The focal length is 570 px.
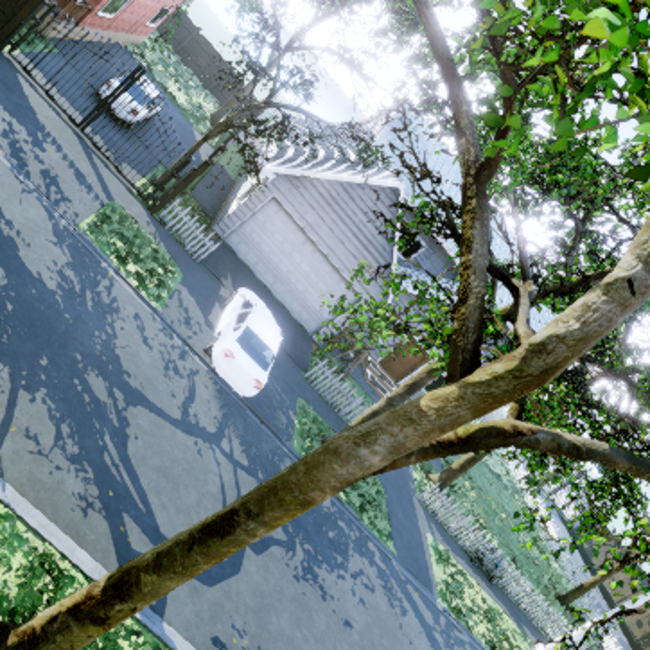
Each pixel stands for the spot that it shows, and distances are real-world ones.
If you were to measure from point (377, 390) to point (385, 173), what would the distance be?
1032 cm

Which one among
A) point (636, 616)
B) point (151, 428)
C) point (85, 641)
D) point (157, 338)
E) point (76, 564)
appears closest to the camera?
point (85, 641)

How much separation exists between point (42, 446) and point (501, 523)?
2595 cm

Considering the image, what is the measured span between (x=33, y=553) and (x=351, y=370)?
15572mm

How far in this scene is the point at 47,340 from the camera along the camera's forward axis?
1072 centimetres

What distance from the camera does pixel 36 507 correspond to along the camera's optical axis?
28.5 feet

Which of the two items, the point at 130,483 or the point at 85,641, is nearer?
the point at 85,641

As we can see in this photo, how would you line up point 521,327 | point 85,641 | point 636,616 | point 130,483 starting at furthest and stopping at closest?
point 636,616, point 130,483, point 85,641, point 521,327

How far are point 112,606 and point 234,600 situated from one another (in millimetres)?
5130

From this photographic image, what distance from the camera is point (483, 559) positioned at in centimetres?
2385

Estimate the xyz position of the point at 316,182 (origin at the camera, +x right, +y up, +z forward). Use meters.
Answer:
(-0.31, 5.00, 19.35)

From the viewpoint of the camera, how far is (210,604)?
1070 cm

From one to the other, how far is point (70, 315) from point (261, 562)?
6386 millimetres

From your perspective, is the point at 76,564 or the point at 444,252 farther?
the point at 444,252

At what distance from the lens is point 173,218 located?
18.8 m

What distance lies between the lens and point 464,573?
22.2 metres

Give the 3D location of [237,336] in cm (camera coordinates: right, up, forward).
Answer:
(-233, -22, 1527)

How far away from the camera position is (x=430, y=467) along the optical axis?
86.7 ft

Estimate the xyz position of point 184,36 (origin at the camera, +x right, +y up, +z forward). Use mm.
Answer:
(-9507, 19405, 35578)

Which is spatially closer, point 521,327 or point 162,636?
point 521,327

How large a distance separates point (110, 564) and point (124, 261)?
7930mm

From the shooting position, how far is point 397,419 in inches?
223

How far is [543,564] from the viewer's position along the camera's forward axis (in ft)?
108
